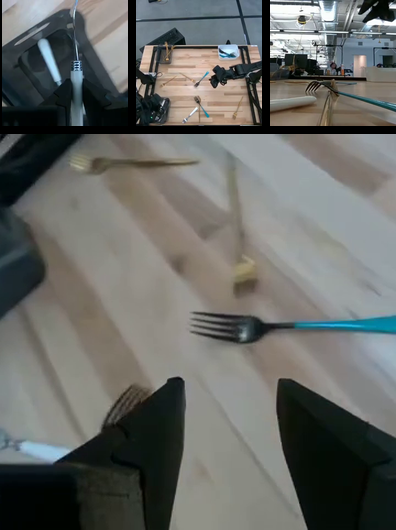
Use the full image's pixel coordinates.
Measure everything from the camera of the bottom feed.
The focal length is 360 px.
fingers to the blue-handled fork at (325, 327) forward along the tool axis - 0.189 m
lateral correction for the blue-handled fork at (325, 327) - right
